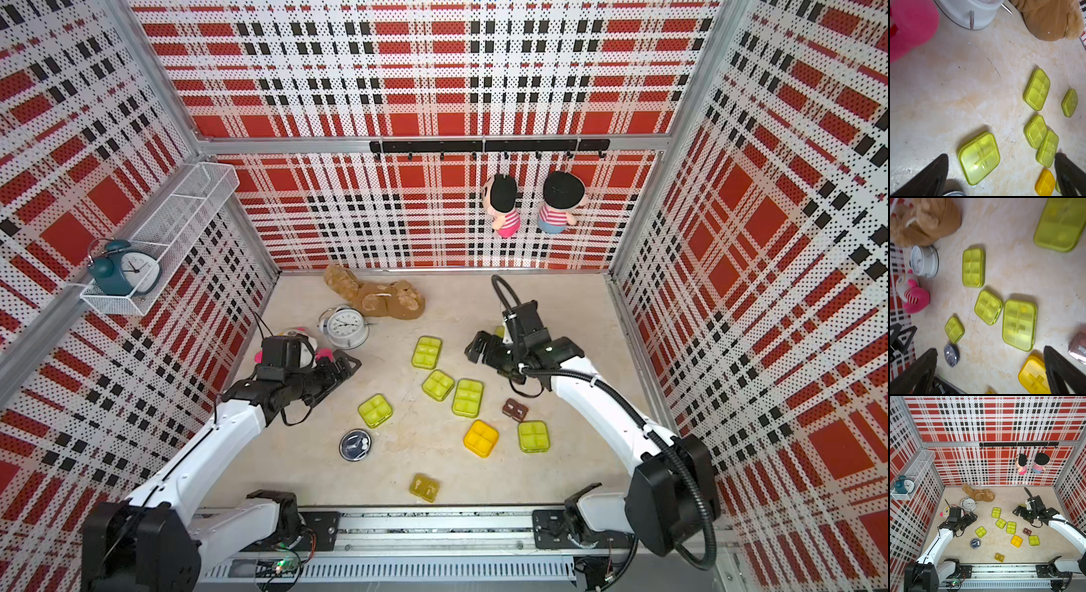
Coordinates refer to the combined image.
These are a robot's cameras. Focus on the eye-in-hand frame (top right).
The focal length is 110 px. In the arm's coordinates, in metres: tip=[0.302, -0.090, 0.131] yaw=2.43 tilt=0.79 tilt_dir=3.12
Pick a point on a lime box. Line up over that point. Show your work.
Lime box: at (979, 157)
Spot straight below the gripper: (957, 128)
Gap right in the image ≈ 0.032 m
Gap up in the image ≈ -0.050 m
Image right, in the arm's axes = (cos(yaw), sin(yaw)) = (cos(2.43), sin(2.43)) = (-0.757, 0.653)
Image up, in the arm's axes = (-sin(yaw), cos(yaw)) = (-0.653, -0.757)
Move = gap right × image right + gap up × image up = 0.032 × (-0.757, 0.653) + (-0.050) × (-0.653, -0.757) = (0.008, 0.059) m
Goal = tip + move = (0.302, -0.090) + (0.008, 0.059) = (0.310, -0.031) m
Length of the move = √(0.008² + 0.059²) = 0.060 m
Lined up already (within 0.02 m)? 0.060 ≥ 0.02, so no
